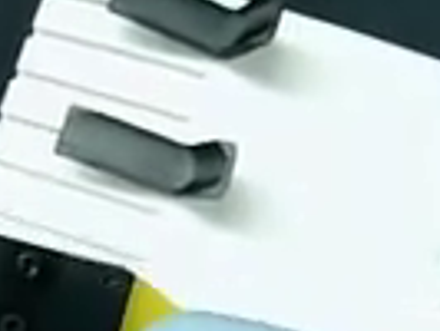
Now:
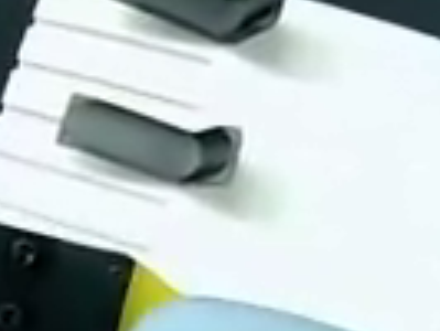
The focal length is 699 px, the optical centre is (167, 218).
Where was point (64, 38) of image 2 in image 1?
[63, 49]
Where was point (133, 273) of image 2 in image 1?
[133, 286]
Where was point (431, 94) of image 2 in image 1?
[421, 110]
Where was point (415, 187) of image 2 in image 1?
[404, 202]
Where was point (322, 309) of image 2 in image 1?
[311, 320]
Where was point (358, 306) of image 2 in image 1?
[347, 317]
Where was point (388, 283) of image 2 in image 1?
[376, 295]
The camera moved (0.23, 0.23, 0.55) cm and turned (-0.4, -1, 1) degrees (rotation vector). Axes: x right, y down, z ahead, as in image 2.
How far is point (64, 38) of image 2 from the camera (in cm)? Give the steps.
Same point in image 1: (63, 49)
Lens distortion: too large to triangulate
Estimated depth ~ 28.6 cm
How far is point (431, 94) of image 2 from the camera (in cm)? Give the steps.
Same point in image 1: (421, 110)
Lens distortion: too large to triangulate
Estimated depth ~ 26.4 cm
